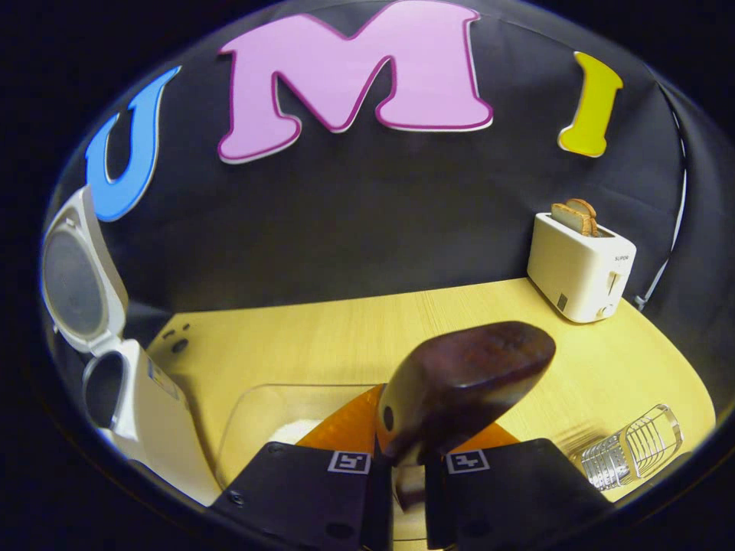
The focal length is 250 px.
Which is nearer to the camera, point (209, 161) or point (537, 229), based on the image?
point (209, 161)

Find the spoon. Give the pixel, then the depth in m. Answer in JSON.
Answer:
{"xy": [462, 386], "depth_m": 0.044}

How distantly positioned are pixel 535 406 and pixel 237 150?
52.6 cm

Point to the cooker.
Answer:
(137, 405)

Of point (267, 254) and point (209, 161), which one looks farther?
point (267, 254)

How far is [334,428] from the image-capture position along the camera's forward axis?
0.09 m

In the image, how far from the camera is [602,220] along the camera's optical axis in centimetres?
35.2

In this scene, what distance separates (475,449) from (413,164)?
1.135 ft

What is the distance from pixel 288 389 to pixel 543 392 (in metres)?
0.31

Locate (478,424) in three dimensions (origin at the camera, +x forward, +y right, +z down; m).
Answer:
(0.049, 0.028, 0.045)

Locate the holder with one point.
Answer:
[627, 448]

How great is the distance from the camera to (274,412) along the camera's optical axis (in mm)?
213

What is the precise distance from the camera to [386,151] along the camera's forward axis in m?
0.28

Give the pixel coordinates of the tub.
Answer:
[267,413]

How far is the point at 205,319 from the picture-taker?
51.7 centimetres

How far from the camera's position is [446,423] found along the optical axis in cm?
4.7

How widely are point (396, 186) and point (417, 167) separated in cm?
4.3

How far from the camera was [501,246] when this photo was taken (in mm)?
424

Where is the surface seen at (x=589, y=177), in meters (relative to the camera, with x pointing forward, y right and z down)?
(0.313, 0.446, -0.243)

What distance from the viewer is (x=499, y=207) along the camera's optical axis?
0.36m

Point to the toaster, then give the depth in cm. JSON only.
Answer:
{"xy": [579, 264], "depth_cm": 27.7}

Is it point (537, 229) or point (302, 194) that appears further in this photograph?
point (537, 229)
